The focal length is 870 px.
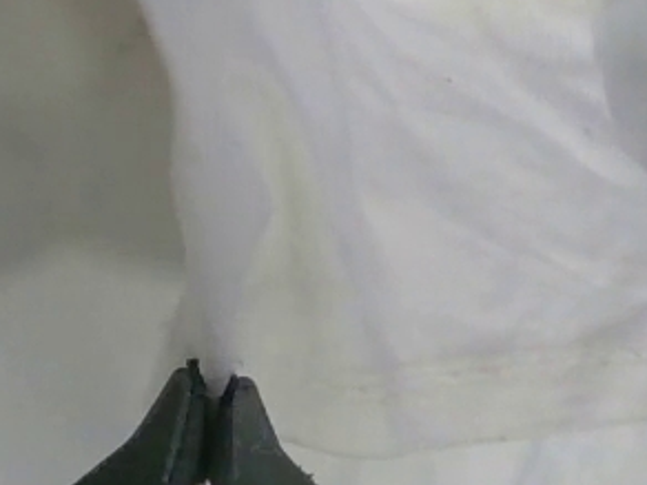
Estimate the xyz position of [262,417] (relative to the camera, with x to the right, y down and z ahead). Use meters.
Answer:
(-0.009, 0.024, 0.119)

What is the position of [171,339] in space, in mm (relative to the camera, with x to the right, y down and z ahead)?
(-38, 25, 216)

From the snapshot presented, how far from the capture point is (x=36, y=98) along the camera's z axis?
0.18 meters

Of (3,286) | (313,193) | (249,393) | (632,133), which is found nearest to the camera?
(249,393)

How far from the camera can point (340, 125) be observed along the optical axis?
0.22 meters

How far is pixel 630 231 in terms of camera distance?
23.9 centimetres

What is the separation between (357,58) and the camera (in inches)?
8.85

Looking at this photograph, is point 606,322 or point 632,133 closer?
point 606,322

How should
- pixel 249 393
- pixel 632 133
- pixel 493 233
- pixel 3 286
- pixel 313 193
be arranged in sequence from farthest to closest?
pixel 632 133 > pixel 493 233 > pixel 313 193 > pixel 3 286 > pixel 249 393

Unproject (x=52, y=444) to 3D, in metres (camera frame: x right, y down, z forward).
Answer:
(-0.066, 0.049, 0.205)

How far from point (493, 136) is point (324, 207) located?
0.191 feet

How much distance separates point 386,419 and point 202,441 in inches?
4.09

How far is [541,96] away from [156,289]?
0.12 meters

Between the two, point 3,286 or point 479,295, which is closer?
point 3,286

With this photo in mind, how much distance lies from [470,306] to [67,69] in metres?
0.11

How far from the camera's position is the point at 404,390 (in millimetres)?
210

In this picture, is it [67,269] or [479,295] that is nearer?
[67,269]

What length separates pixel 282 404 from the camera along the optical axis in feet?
0.66

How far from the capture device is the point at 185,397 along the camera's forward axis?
4.93 inches

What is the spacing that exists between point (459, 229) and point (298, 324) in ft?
0.17

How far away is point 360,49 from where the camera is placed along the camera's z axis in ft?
0.74

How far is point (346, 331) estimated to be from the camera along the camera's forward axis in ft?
0.68
